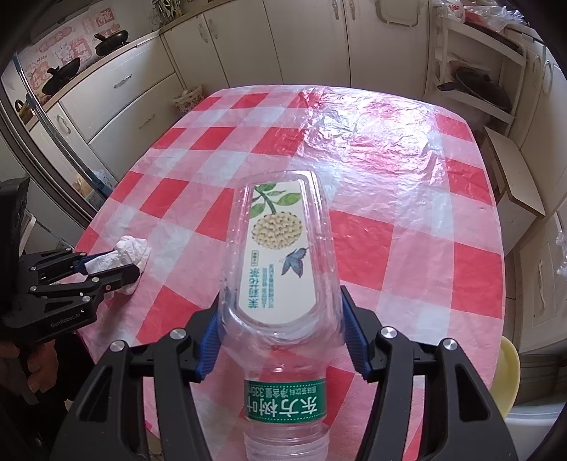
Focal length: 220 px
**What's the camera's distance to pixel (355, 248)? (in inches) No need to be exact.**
Somewhere near 6 inches.

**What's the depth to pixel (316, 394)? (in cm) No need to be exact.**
About 8 centimeters.

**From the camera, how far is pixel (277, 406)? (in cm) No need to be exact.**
Maybe 7 centimeters.

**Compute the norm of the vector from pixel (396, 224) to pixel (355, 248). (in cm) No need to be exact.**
Close to 4 centimeters.

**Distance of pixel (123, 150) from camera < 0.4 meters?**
no

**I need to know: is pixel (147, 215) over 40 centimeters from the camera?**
no

